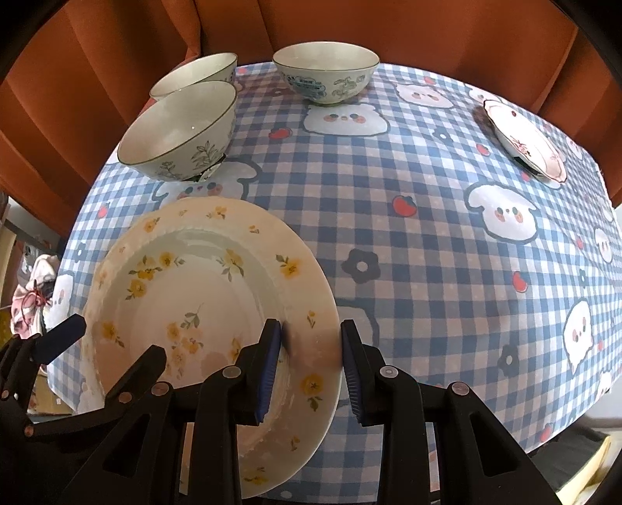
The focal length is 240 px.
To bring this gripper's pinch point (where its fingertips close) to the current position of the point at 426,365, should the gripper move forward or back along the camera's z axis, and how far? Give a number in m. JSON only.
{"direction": "forward", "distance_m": 0.022}

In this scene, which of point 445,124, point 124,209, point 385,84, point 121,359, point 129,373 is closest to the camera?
point 129,373

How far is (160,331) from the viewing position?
148mm

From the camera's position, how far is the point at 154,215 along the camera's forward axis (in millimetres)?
154

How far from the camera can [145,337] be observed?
14.6 centimetres

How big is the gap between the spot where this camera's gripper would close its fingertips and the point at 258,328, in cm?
3.3

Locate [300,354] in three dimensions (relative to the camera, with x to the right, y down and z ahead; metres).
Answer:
(-0.004, 0.043, 0.111)

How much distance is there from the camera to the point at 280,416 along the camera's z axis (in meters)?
0.105

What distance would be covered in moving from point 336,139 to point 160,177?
7.12 inches

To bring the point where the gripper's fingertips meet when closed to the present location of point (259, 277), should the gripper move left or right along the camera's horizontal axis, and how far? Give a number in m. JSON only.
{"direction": "left", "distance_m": 0.029}

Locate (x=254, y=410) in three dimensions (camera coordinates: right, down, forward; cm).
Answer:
(-1.7, 4.5, 6.4)

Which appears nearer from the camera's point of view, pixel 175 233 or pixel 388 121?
pixel 175 233

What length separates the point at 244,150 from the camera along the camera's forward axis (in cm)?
23.1

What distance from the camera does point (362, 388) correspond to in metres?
0.073

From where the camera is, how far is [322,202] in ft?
0.660

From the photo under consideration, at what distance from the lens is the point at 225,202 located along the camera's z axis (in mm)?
150

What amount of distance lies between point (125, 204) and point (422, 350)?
339mm

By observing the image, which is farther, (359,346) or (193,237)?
(193,237)

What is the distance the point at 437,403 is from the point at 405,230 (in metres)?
0.151

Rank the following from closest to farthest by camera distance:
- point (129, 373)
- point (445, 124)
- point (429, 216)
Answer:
1. point (129, 373)
2. point (429, 216)
3. point (445, 124)

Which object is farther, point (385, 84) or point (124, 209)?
point (385, 84)

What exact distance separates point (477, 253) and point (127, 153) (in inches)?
13.38

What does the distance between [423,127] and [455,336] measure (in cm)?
24.5

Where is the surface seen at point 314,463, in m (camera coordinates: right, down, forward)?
(0.004, 0.143, 0.130)

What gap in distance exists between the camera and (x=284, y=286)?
12.5 cm

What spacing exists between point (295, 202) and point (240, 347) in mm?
127

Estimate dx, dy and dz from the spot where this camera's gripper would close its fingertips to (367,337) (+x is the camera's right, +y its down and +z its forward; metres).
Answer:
(0.040, 0.014, 0.032)
